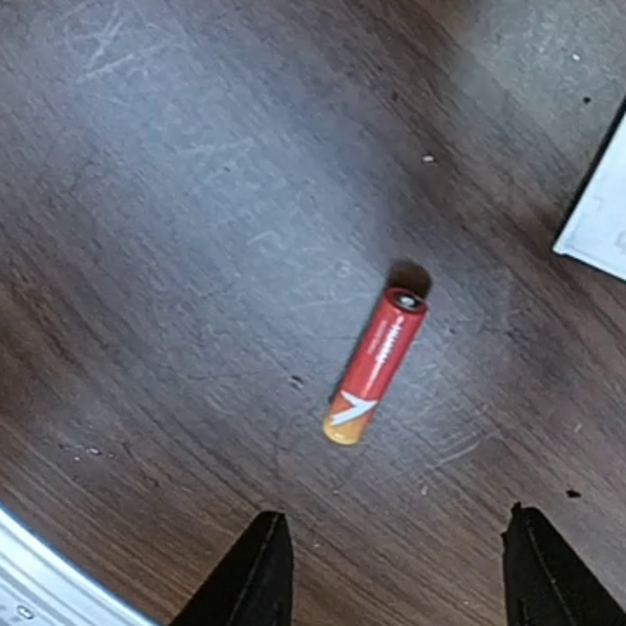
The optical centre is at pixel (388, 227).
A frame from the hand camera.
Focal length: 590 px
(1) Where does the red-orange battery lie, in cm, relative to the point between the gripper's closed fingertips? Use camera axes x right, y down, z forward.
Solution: (-0.1, -3.3, 3.4)
